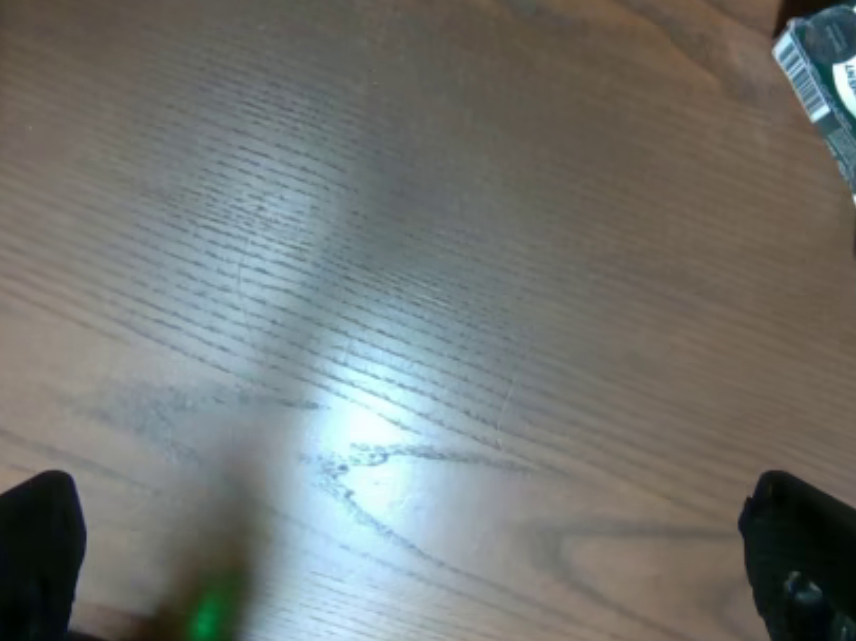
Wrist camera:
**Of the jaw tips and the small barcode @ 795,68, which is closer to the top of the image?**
The small barcode @ 795,68 is nearer the top of the image than the jaw tips.

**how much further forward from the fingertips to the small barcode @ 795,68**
0.166 m in the pointing direction.

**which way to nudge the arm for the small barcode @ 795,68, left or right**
Should be right.

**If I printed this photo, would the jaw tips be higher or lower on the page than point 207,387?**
In the photo, the jaw tips appear lower than point 207,387.

